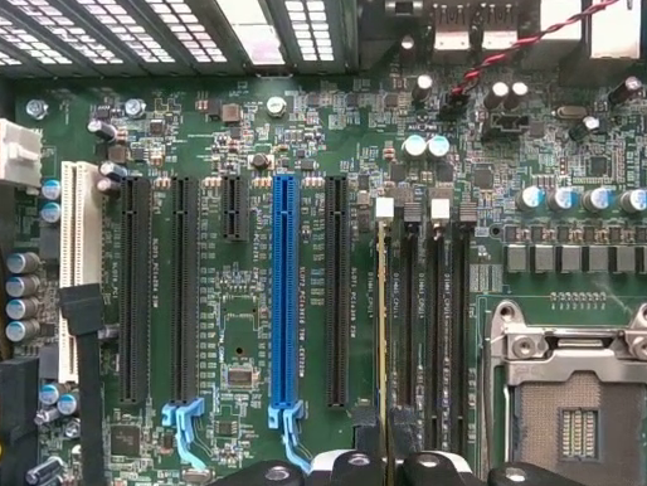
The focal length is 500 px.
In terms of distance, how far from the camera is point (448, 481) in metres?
0.097

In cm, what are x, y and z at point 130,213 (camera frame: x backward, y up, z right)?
(-20.0, 1.2, -7.6)

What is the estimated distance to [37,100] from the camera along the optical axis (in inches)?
8.43

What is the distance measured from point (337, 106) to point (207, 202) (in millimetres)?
66

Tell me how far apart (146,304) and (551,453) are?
6.77 inches

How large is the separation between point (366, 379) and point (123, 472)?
10.8 centimetres

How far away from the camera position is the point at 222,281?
204 millimetres

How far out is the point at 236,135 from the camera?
0.205m

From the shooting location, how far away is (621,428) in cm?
18.4

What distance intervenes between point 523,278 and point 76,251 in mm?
175

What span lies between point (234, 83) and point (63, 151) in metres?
0.077

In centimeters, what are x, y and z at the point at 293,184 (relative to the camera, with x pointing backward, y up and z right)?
(-19.3, 2.2, -1.1)

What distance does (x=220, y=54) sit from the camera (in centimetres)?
18.7

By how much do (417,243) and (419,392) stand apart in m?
0.059

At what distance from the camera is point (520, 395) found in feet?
0.615

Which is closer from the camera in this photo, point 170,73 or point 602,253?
point 602,253

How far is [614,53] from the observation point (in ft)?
0.537

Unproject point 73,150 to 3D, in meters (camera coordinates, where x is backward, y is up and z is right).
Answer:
(-0.212, 0.038, -0.104)

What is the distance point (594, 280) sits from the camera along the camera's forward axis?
189 millimetres
